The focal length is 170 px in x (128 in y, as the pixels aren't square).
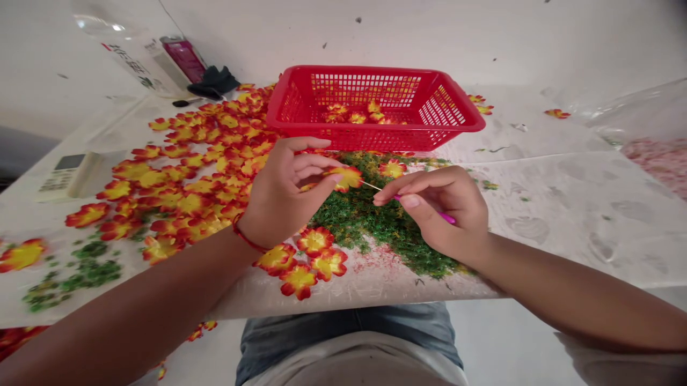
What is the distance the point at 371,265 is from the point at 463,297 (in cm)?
13.1

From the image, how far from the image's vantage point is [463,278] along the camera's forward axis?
23.2 centimetres

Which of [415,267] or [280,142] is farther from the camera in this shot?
[415,267]

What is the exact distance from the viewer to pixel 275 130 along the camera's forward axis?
31.9cm

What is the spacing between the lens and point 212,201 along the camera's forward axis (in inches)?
10.72

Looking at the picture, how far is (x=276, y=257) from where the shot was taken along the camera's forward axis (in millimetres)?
230

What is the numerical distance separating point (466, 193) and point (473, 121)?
22.5 cm

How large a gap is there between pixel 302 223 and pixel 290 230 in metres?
0.016

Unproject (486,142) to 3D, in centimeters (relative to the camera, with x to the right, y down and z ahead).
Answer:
(32.9, -14.8, 38.1)

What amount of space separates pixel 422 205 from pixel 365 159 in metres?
0.189

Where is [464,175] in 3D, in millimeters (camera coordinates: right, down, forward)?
(101, -17, 137)

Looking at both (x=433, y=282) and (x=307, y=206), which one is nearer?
(x=307, y=206)

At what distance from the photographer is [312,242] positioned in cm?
24.1

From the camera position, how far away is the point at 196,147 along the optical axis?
34.4cm

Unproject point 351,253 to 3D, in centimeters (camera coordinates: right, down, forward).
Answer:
(1.5, 11.9, 24.3)

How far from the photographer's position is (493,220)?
0.283m

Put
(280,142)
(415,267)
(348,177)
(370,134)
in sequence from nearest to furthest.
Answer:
(280,142), (348,177), (415,267), (370,134)

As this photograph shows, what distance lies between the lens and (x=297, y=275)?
224 millimetres

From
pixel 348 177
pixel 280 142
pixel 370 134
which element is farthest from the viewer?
pixel 370 134

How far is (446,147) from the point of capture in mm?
370

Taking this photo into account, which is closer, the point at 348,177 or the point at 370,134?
the point at 348,177

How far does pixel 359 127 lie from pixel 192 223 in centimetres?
32.1

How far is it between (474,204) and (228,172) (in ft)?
1.155
